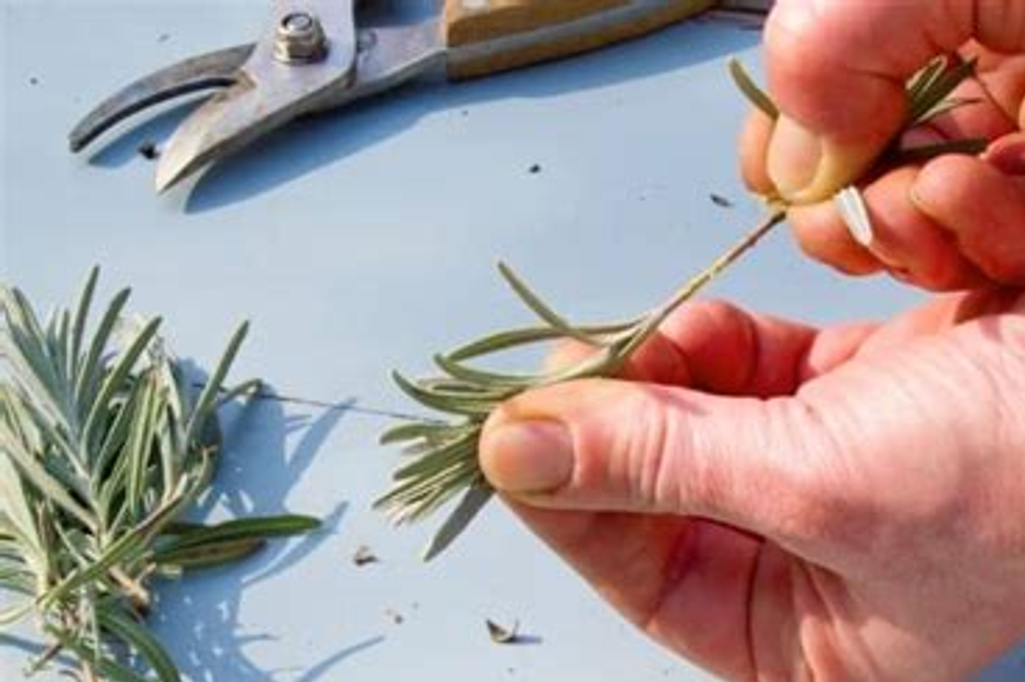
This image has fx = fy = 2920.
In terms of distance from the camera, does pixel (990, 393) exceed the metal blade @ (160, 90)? nope
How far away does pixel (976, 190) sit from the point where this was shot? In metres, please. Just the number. 0.503
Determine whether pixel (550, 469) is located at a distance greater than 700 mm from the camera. nope
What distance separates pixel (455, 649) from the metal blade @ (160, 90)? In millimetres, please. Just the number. 162
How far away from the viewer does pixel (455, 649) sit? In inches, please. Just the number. 22.5
